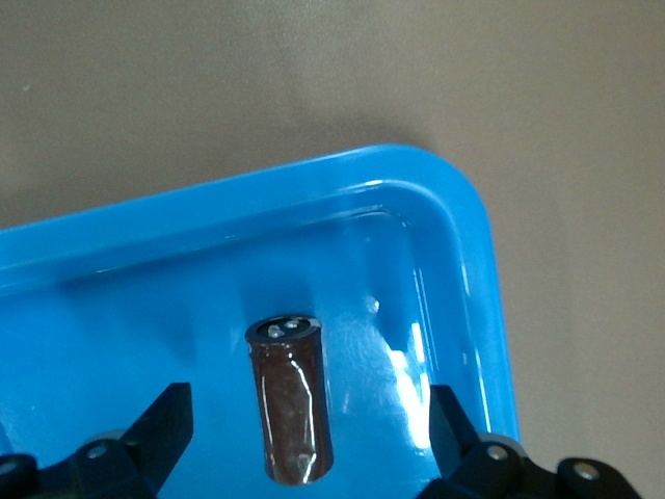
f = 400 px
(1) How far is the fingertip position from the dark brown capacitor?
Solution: 15mm
